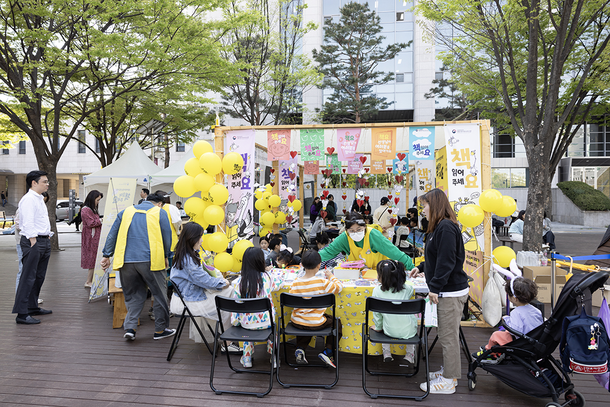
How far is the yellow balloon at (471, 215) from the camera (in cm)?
445.3
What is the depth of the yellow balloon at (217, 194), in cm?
496.5
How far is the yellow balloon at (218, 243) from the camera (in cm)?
503.5
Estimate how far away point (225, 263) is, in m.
5.12
